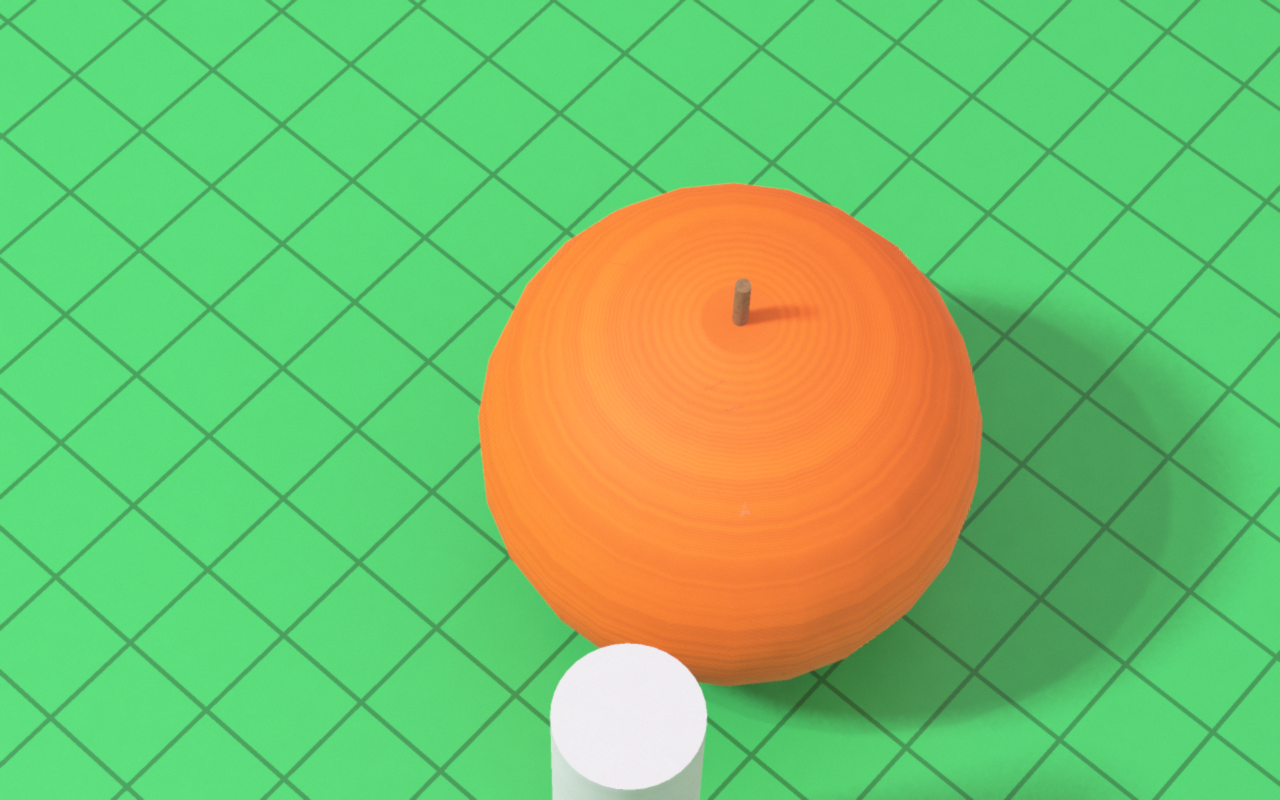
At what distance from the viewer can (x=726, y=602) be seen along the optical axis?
1.466 feet

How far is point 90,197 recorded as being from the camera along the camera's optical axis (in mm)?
542

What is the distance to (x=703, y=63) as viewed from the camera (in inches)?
21.98

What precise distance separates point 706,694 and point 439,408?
7.2 cm

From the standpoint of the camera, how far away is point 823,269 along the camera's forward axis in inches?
17.81

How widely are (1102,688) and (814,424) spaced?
0.09 m

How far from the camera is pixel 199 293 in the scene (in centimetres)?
53.3

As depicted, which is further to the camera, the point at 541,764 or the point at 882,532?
the point at 541,764

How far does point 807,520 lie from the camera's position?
0.44 meters

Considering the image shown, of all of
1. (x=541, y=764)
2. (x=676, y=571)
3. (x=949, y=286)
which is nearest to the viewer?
(x=676, y=571)

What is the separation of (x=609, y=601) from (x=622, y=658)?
0.04 meters

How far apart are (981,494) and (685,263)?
0.09 metres

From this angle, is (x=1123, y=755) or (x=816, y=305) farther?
(x=1123, y=755)

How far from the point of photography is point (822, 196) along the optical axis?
0.55m

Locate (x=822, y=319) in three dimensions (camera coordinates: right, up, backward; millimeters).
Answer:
(28, 12, -447)

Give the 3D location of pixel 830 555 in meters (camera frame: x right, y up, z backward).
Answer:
(0.029, -0.024, -0.445)

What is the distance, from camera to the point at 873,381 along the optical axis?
1.464 feet

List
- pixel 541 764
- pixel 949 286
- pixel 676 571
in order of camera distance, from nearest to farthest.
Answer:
pixel 676 571, pixel 541 764, pixel 949 286

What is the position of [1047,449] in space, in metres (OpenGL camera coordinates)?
(0.072, -0.009, -0.520)

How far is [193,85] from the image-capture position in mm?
554

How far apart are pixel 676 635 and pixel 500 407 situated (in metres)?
0.04

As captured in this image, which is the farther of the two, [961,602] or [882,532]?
[961,602]

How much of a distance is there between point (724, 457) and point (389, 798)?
9.3cm
